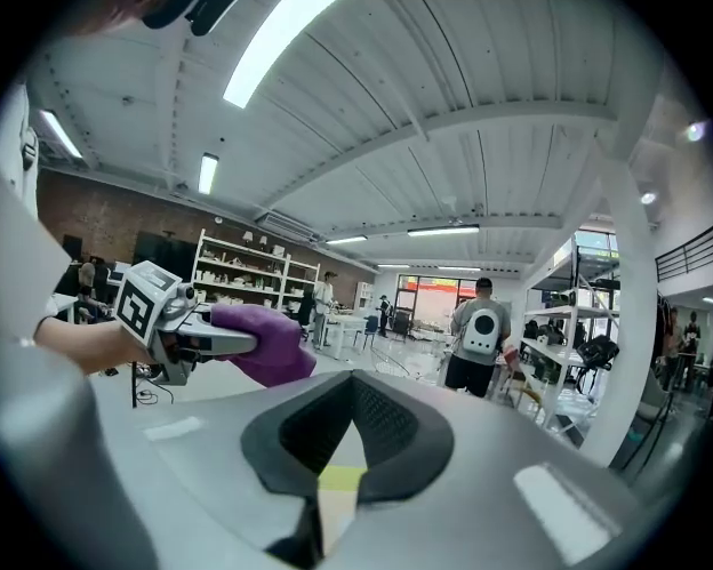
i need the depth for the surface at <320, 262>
5.03 m

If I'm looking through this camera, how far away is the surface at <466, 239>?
3.21 m

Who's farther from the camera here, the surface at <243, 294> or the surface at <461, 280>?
the surface at <461, 280>

